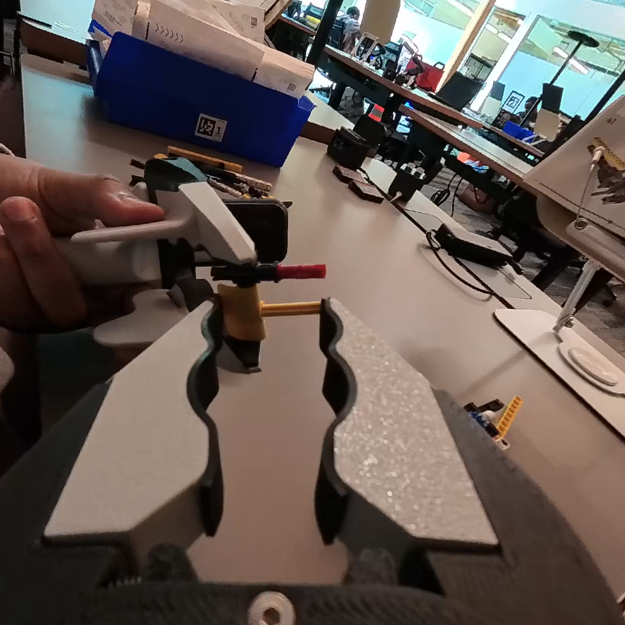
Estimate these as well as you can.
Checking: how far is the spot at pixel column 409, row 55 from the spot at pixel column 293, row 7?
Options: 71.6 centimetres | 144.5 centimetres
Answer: 144.5 centimetres
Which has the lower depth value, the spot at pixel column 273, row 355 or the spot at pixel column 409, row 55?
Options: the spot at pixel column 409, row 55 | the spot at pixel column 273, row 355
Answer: the spot at pixel column 273, row 355
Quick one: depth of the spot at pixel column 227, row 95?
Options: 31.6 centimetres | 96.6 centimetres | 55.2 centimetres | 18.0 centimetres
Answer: 55.2 centimetres
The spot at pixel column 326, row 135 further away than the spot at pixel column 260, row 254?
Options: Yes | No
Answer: Yes
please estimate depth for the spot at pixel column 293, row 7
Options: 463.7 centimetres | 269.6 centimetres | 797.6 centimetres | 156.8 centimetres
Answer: 463.7 centimetres
